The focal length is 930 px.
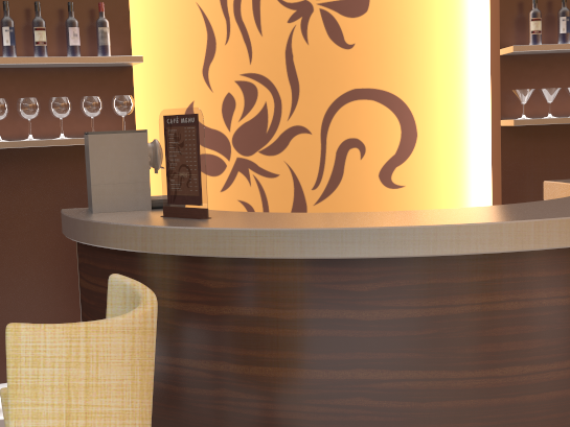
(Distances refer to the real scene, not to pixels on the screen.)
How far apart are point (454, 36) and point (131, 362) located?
4.63 metres

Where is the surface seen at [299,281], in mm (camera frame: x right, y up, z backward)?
(48, -226, -3085)

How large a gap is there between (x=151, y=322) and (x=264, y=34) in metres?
3.99

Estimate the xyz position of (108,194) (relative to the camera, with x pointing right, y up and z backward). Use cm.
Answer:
(-74, 8, -387)

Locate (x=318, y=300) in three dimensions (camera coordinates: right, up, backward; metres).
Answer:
(0.11, -0.29, -3.07)

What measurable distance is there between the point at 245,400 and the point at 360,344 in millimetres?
463

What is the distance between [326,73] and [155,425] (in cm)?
334

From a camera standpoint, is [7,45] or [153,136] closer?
[7,45]

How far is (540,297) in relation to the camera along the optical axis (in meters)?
3.10

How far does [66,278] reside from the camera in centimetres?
510

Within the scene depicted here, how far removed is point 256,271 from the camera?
3131mm

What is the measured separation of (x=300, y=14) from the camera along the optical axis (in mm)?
6126

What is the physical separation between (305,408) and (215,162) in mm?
3174

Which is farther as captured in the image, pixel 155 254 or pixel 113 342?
pixel 155 254

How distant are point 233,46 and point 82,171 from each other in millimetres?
1507

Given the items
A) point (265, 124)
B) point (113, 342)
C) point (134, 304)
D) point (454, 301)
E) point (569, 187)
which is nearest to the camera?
point (113, 342)

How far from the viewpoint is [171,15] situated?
5.95 meters

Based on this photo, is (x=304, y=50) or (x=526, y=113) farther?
(x=304, y=50)

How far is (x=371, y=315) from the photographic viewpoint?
10.0 ft

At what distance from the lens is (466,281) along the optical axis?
3.04 metres

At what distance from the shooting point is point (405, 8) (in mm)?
6271

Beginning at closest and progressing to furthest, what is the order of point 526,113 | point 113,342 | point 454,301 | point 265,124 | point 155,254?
point 113,342 < point 454,301 < point 155,254 < point 526,113 < point 265,124

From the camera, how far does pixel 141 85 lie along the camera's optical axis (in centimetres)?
595
